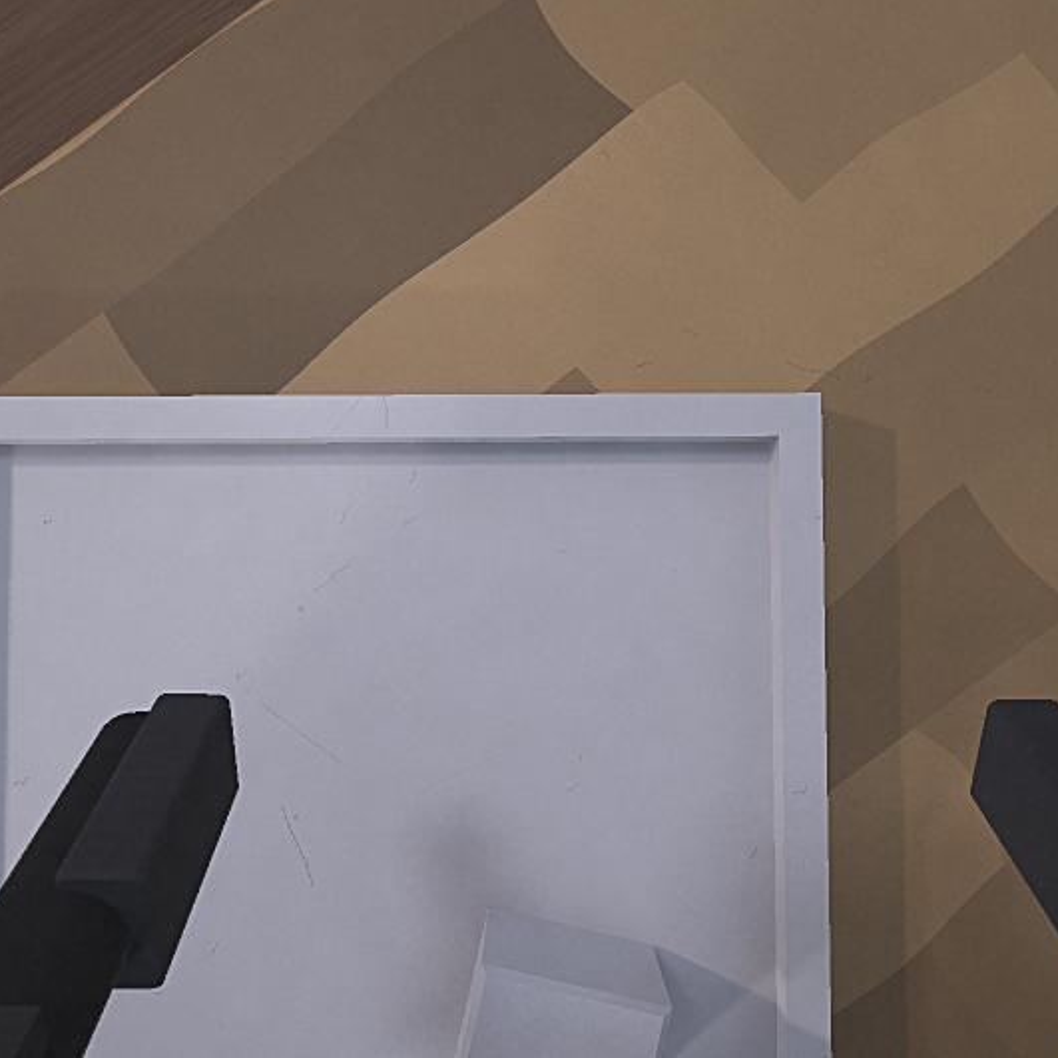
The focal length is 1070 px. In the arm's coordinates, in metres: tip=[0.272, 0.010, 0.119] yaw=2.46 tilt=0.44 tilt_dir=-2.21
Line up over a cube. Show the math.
Cube: at (562, 993)
Going straight down, the gripper lands at: (574, 665)
Offset right in the picture ~ -0.003 m
Offset up in the picture ~ -0.047 m
Picture right, in the arm's axes = (cos(yaw), sin(yaw)) = (cos(2.46), sin(2.46)) = (-0.777, 0.630)
Picture up, in the arm's axes = (-sin(yaw), cos(yaw)) = (-0.630, -0.777)
Move = offset right * picture right + offset up * picture up = -0.003 * (-0.777, 0.630) + (-0.047) * (-0.630, -0.777) = (0.032, 0.035) m
Goal = tip + move = (0.272, 0.010) + (0.032, 0.035) = (0.304, 0.045) m
Distance to move = sqrt(0.032**2 + 0.035**2) = 0.047 m
Lined up before the move (within 0.02 m)? 0.047 >= 0.02, so no
